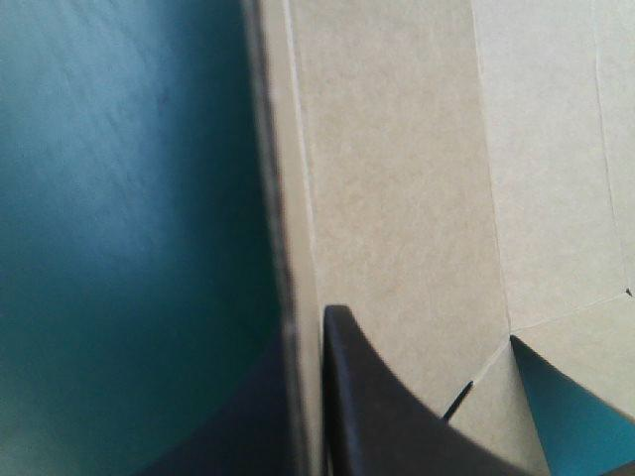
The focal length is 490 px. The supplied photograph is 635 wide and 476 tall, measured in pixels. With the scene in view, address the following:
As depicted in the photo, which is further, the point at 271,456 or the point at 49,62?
the point at 49,62

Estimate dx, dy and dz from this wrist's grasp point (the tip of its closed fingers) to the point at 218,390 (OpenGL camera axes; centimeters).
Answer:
(-5.2, -6.2, -14.1)

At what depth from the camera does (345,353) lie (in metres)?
0.09

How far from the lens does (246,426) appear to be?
69 millimetres

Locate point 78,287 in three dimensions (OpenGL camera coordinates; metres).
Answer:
(-0.118, -0.037, -0.248)

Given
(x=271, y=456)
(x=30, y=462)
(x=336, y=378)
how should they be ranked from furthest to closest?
(x=30, y=462) > (x=336, y=378) > (x=271, y=456)

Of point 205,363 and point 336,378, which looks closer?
point 336,378

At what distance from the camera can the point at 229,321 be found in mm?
266

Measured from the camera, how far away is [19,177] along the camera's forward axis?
245mm

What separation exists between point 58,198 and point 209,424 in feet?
0.71

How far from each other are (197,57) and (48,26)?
7.5 centimetres

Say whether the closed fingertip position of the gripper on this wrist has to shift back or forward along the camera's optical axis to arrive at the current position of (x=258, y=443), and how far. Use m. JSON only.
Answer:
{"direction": "back", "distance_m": 0.055}

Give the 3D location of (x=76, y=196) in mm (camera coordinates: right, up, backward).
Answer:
(-121, 9, -252)

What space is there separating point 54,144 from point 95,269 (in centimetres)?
6.7

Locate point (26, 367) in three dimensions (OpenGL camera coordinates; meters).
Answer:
(-0.138, -0.074, -0.239)

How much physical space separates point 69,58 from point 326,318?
0.734 feet

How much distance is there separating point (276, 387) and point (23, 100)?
0.767 feet

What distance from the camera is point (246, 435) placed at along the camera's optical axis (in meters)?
0.07

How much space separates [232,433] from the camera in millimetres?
68

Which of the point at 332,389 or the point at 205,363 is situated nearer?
the point at 332,389

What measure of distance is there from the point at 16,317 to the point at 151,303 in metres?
0.06

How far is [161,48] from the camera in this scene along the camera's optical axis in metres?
0.27

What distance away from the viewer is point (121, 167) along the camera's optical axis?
25.9cm

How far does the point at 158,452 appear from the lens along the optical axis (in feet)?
0.82

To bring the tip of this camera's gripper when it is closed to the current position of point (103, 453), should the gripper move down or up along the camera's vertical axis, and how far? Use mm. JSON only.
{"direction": "down", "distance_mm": 87}

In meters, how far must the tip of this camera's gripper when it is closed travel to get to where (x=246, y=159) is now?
0.17

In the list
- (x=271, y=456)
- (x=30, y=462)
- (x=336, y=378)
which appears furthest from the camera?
(x=30, y=462)
